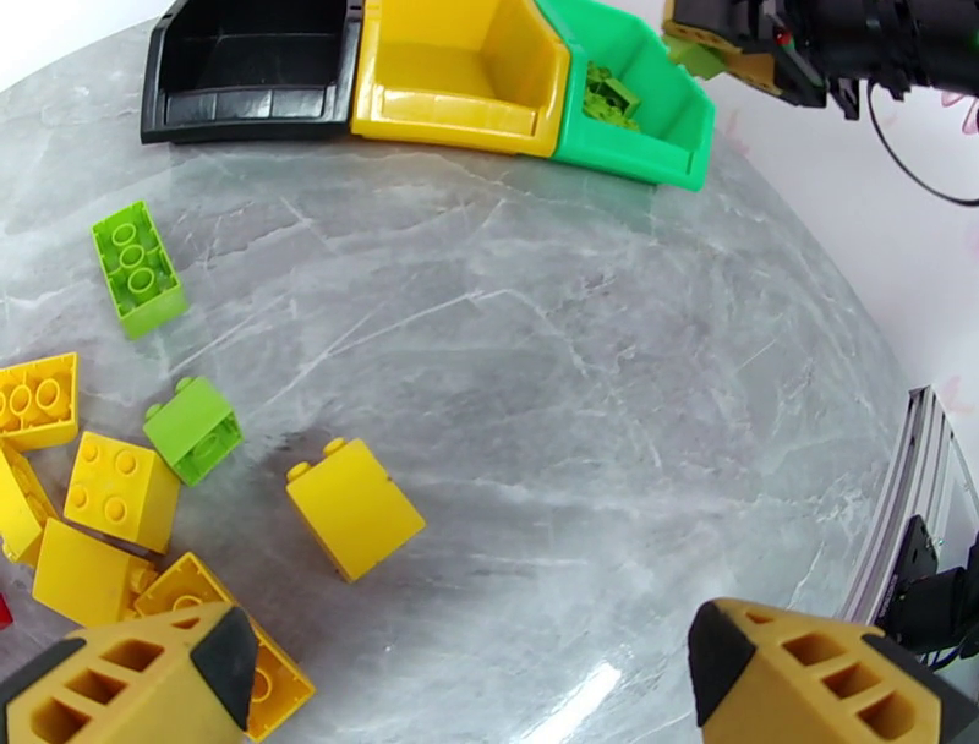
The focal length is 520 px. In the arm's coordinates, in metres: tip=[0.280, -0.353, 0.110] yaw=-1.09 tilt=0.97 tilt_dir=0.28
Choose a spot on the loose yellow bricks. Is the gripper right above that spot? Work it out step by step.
Loose yellow bricks: at (120, 491)
Going straight down, the gripper lands at: (403, 628)
Offset right in the picture ≈ -0.105 m
Offset up in the picture ≈ 0.032 m
Picture right, in the arm's axes = (cos(yaw), sin(yaw)) = (cos(-1.09), sin(-1.09)) = (0.462, -0.887)
Picture up, in the arm's axes = (-sin(yaw), cos(yaw)) = (0.887, 0.462)
Move = offset right × picture right + offset up × picture up = -0.105 × (0.462, -0.887) + 0.032 × (0.887, 0.462) = (-0.020, 0.108) m
Goal = tip + move = (0.280, -0.353) + (-0.020, 0.108) = (0.260, -0.245) m
Length of the move = √((-0.020)² + 0.108²) = 0.110 m
Lined up (within 0.02 m)? 0.110 ≥ 0.02, so no
